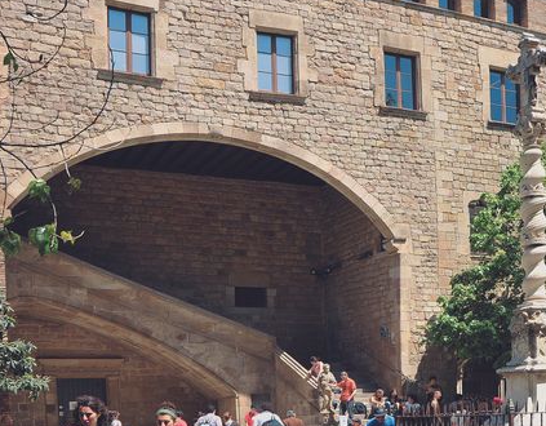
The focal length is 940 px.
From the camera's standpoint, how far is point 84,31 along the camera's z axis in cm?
2212

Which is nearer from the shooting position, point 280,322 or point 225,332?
point 225,332

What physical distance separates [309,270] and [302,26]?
27.3 ft

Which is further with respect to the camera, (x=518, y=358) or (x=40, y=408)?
(x=40, y=408)

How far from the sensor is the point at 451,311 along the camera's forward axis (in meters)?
23.6

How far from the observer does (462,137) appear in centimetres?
2622

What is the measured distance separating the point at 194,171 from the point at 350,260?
17.6 feet

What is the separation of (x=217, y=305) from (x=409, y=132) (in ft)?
25.2

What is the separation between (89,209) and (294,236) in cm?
636

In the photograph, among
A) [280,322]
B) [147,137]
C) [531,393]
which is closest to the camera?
[531,393]

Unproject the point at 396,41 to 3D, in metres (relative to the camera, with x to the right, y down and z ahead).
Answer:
(3.40, -4.71, 25.61)

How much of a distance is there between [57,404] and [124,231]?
16.6ft

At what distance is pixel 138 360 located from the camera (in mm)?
26990

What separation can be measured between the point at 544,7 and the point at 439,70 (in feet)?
15.4

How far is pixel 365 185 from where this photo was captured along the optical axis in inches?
979

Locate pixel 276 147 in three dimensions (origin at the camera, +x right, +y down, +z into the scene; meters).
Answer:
(0.11, -1.64, 23.68)

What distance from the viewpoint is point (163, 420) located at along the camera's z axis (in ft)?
27.2

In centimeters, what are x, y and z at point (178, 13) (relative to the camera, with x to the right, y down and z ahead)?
(-227, -485, 2312)

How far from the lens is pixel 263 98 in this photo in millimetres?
23728

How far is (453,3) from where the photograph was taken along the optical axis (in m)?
26.8

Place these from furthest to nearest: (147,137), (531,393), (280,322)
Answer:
(280,322) > (147,137) > (531,393)

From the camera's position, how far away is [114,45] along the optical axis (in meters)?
22.5

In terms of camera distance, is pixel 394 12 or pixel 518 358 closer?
pixel 518 358
